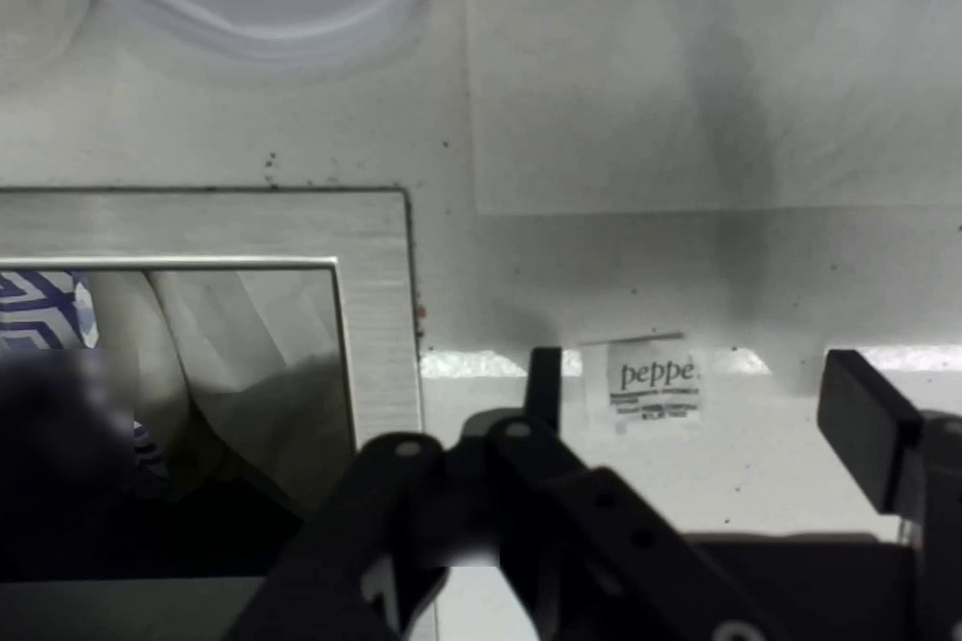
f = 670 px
- width of the small white packet?
- Approximately 30 mm
- Depth estimate for the small white packet, please.
- Approximately 172 mm
